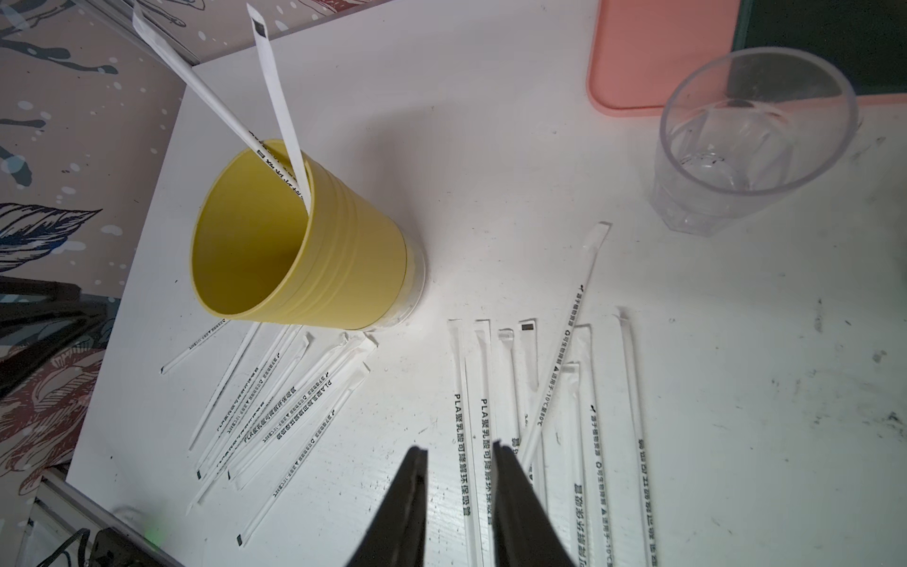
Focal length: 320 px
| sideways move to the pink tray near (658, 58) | right: 7.1 inches |
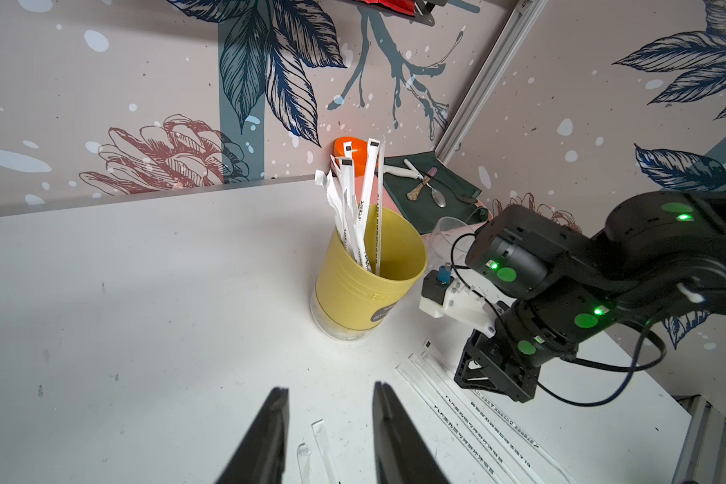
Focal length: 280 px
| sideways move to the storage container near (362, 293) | right: 1.3 inches |
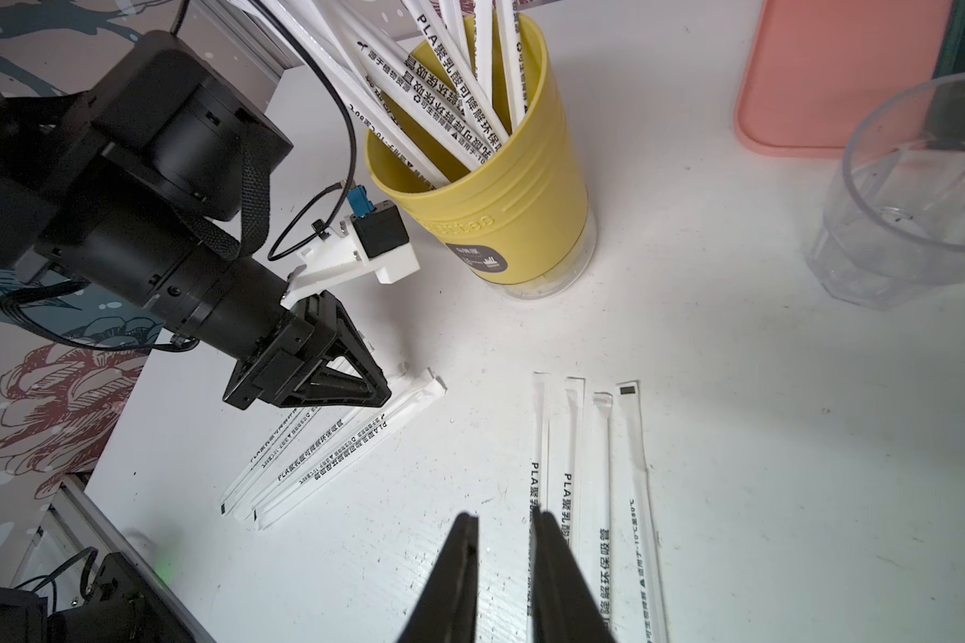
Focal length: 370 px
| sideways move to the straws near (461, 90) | left: 1.0 inches |
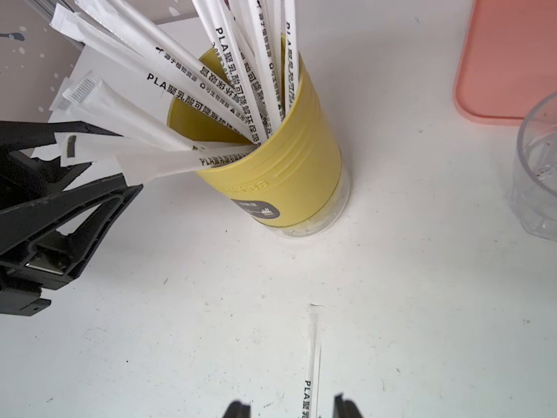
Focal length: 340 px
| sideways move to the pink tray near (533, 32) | right: 9.5 inches |
